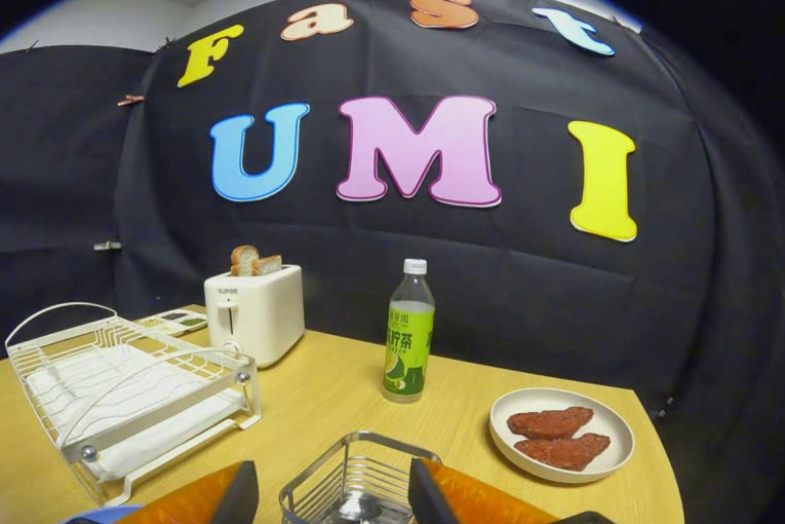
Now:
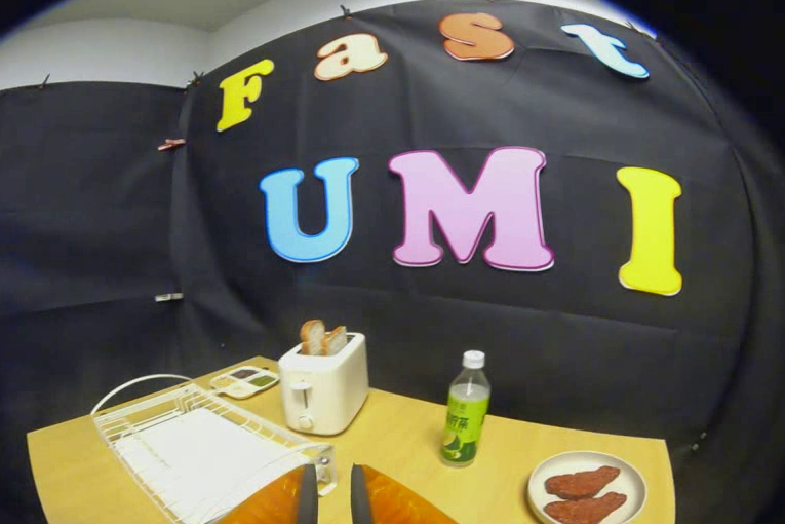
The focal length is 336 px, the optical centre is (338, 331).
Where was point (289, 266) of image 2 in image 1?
[231, 208]
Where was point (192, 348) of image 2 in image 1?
[126, 300]
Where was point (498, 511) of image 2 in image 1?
[457, 450]
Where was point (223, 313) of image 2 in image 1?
[160, 263]
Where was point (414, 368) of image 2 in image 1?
[353, 309]
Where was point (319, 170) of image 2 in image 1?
[270, 115]
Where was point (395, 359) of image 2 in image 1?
[333, 299]
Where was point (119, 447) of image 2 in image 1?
[30, 381]
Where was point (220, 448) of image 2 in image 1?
[135, 380]
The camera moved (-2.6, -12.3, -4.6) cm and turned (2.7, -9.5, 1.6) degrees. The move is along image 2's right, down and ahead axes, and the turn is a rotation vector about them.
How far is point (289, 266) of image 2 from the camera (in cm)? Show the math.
In image 1: (231, 208)
Lens distortion: too large to triangulate
Depth ≈ 91.3 cm
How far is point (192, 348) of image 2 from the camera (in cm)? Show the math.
In image 1: (126, 300)
Lens distortion: too large to triangulate
Depth ≈ 118.6 cm
